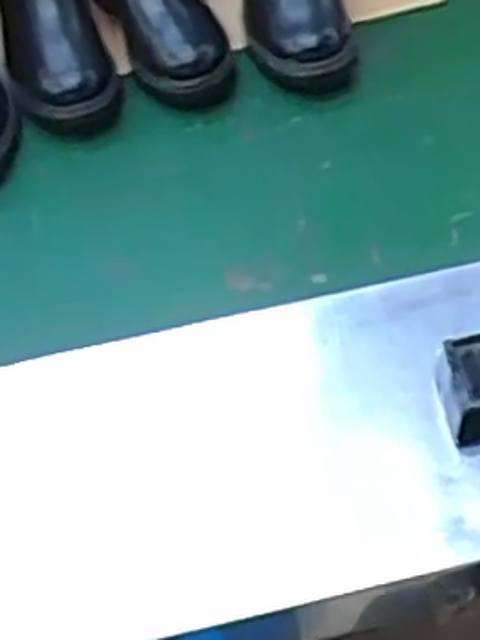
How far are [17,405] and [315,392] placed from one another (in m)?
0.204

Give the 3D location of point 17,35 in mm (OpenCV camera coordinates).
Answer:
(-212, -268, 1058)

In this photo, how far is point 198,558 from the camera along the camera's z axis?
25.32 inches

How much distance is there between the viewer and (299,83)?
36.64 inches

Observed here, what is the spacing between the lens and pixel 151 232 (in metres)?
0.862

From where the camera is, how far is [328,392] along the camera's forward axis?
28.66 inches

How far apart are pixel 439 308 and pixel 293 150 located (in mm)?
227

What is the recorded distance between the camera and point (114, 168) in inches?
35.56

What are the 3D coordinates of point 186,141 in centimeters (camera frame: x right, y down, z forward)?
(-4.5, -14.9, 92.4)

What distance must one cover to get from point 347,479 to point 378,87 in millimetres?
407

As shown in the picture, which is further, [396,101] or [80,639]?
[396,101]

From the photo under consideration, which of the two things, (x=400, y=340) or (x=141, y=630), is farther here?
(x=400, y=340)

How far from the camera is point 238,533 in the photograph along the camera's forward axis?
0.657 meters

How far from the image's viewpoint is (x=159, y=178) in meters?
0.899

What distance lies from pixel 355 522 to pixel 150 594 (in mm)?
134

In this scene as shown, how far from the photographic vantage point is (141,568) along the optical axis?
638mm

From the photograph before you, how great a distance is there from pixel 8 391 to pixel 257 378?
171 mm

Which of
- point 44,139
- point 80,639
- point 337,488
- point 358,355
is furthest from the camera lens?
point 44,139

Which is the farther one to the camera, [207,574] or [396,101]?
[396,101]

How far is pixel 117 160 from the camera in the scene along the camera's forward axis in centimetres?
90.8

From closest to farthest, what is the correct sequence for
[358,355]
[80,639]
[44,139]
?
1. [80,639]
2. [358,355]
3. [44,139]

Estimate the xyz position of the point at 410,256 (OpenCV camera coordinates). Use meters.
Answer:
(0.130, -0.047, 0.807)

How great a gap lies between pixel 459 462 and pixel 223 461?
156mm
